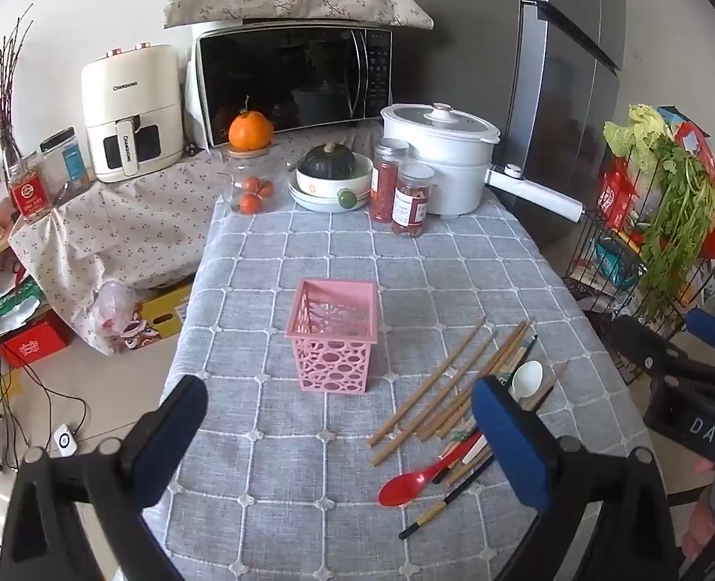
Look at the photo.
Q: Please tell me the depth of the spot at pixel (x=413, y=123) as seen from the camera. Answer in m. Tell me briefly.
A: From the lens, the spot at pixel (x=413, y=123) is about 0.48 m away.
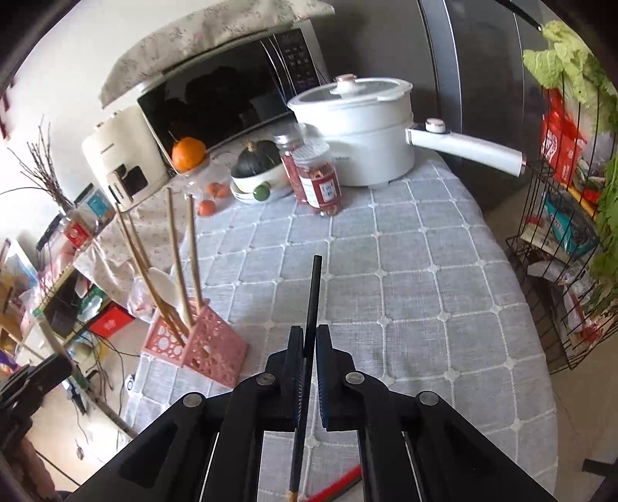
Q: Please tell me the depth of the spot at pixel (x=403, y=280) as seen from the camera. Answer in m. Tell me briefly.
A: From the lens, the spot at pixel (x=403, y=280) is about 0.29 m away.
